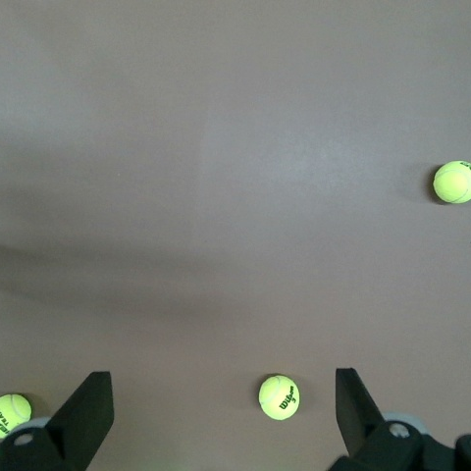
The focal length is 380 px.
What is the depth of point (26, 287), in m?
0.656
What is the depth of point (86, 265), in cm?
65.1
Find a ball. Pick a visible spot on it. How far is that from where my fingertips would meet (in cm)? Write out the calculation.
Where the fingertips would meet: at (224, 375), depth ≈ 16.4 cm
Ball: at (457, 179), depth ≈ 57.5 cm
Ahead = object depth - fingertip depth = 57.5 - 16.4 = 41.1 cm
Right of the fingertips ≈ 32.8 cm
Down from the fingertips ≈ -14.8 cm
Straight-line distance = √(ahead² + right² + down²) = √(41.1² + 32.8² + (-14.8)²) = 54.6 cm
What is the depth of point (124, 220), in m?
0.643
